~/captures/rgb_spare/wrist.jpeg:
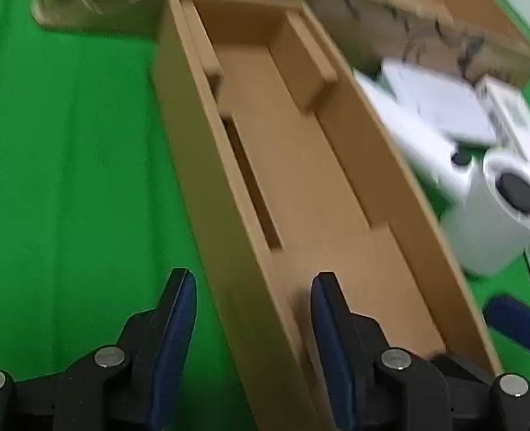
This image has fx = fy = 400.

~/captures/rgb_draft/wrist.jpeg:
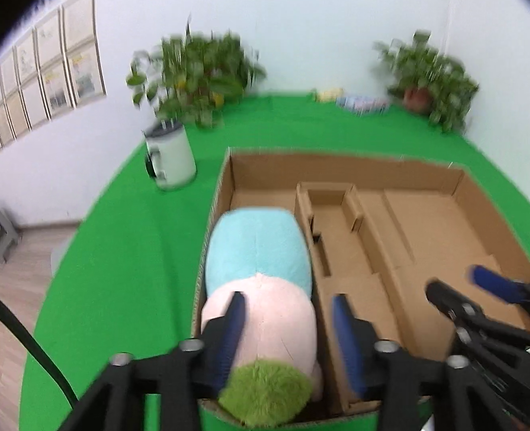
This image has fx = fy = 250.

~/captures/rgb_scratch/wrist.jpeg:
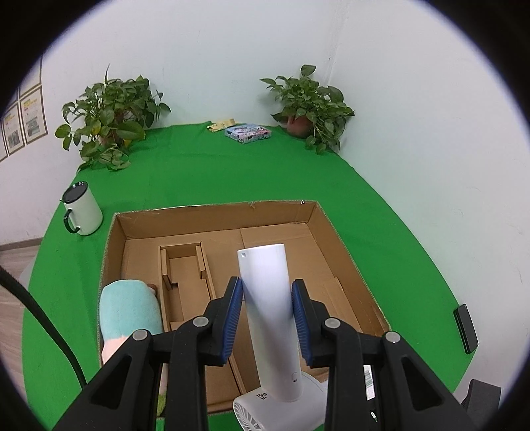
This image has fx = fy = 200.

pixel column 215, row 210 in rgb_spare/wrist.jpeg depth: 5.9 inches
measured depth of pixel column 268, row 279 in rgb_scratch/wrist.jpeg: 4.2 inches
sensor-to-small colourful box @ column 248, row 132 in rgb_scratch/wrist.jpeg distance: 33.3 inches
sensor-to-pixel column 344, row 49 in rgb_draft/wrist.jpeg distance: 35.9 inches
